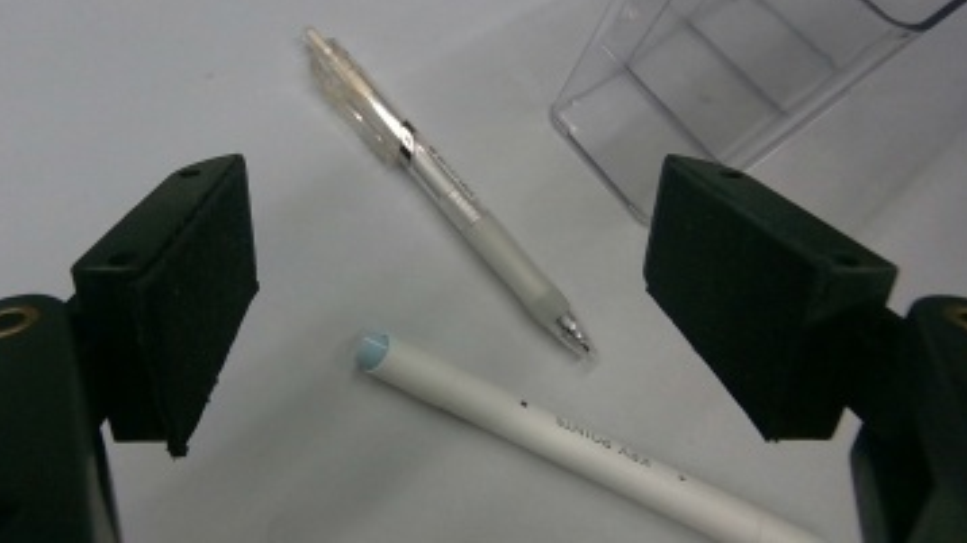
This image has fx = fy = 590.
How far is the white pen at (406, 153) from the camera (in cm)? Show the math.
Actual span ≈ 14.5 cm
Edges: (309, 45), (587, 355)
Span in the image = √((587 - 309)² + (355 - 45)²) = 416 px
Distance = focal length × actual span / span in the image = 590 × 14.5 / 416 = 20.6 cm
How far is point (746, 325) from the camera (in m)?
0.09
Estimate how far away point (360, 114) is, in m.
0.21
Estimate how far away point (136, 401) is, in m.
0.08
